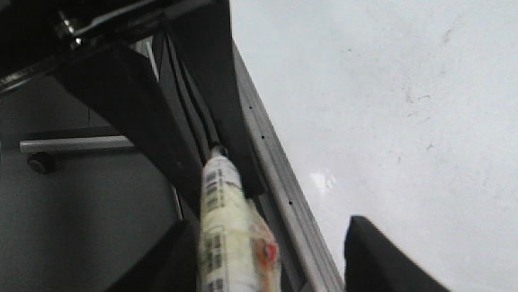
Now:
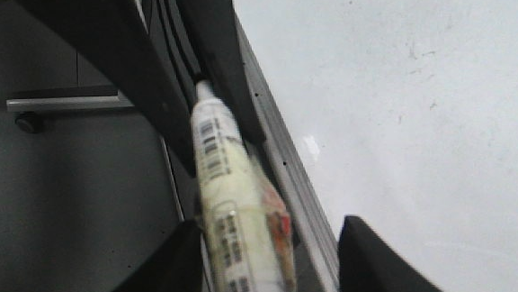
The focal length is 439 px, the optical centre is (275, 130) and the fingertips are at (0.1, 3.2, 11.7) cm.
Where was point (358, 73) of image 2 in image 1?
[358, 116]
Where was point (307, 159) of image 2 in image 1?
[311, 199]
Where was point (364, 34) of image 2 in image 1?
[363, 80]
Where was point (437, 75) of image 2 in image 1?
[433, 117]
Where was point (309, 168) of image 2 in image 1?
[314, 207]
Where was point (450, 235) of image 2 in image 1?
[449, 272]
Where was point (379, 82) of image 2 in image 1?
[379, 124]
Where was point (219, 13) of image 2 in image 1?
[225, 83]
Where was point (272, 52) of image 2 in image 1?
[276, 97]
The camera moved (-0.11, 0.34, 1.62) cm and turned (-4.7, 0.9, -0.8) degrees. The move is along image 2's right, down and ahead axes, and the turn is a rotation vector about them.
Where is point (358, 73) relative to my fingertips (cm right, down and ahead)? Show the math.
Match in image 1: (358, 116)
Lens distortion: small
With the camera's turn undone = (358, 116) rotated by (4.7, -0.9, 0.8) degrees = (352, 81)
Disparity in y = 81 − 73 = 8 px, too small to triangulate
Estimated depth ≈ 29.8 cm
Right of the camera = (x − centre x) × depth / focal length = (358 − 275) × 29.8 / 439 = 5.6 cm
Down from the camera = (y − centre y) × depth / focal length = (73 − 130) × 29.8 / 439 = -3.9 cm
Offset = (right, down, depth) − fingertips = (5.6, -3.9, 29.8) − (0.1, 3.2, 11.7) = (5.5, -7.1, 18.1) cm
If I closed now, would that point be between the fingertips? no
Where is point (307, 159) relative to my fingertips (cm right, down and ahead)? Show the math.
Match in image 1: (311, 199)
Lens distortion: small
With the camera's turn undone = (311, 199) rotated by (4.7, -0.9, 0.8) degrees = (303, 163)
Disparity in x = 303 − 307 = -4 px, too small to triangulate
Estimated depth ≈ 29.0 cm
Right of the camera = (x − centre x) × depth / focal length = (307 − 275) × 29.0 / 439 = 2.1 cm
Down from the camera = (y − centre y) × depth / focal length = (159 − 130) × 29.0 / 439 = 1.9 cm
Offset = (right, down, depth) − fingertips = (2.1, 1.9, 29.0) − (0.1, 3.2, 11.7) = (2.0, -1.3, 17.3) cm
If I closed now, would that point be between the fingertips? no
